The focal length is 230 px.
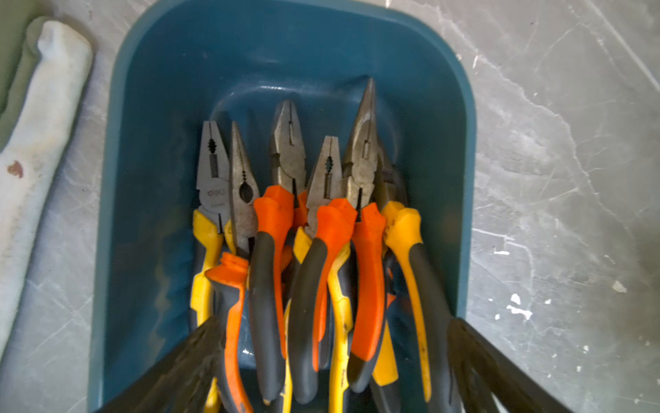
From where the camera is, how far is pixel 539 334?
0.193 metres

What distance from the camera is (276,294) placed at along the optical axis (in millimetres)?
124

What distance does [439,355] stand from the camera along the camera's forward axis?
0.105 meters

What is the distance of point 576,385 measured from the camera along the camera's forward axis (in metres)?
0.197

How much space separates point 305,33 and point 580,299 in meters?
0.288

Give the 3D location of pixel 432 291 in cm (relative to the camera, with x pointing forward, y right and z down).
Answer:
(11.3, 4.9, 4.2)

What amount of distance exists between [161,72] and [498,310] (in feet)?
0.884

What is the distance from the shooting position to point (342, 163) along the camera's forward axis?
13.7 cm

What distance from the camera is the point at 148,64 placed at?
10.1cm

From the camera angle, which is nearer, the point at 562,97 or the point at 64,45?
the point at 64,45

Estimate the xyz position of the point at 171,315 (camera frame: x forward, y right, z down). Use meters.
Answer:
(0.134, -0.094, 0.063)

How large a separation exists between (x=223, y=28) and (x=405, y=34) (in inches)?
3.51

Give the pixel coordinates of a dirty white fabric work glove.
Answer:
[38, 143]

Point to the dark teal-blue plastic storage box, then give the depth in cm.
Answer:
[160,107], 11.3 cm

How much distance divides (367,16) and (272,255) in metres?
0.120

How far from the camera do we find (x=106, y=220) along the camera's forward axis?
0.305 feet

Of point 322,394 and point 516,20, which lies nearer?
point 322,394

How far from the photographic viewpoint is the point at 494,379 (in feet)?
0.215
